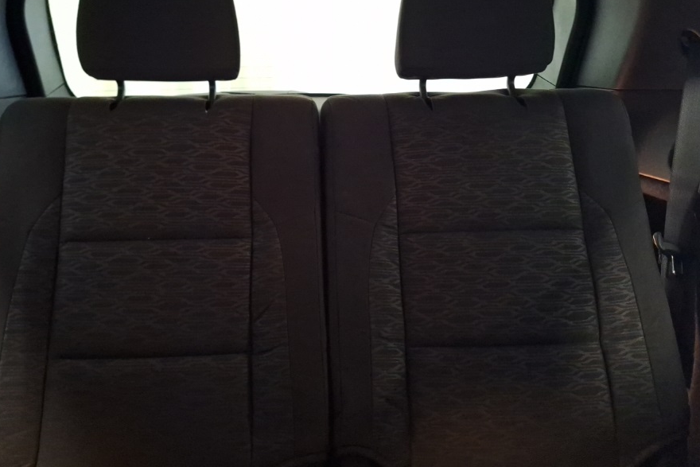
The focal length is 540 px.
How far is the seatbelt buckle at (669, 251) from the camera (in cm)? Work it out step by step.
Edge pixels: (661, 232), (672, 275)
True size ≈ 7.1 cm
Size in the image = √((672 - 661)² + (275 - 232)²) = 44 px
Distance from the camera = focal length × true size / size in the image = 540 × 7.1 / 44 = 87.1 cm
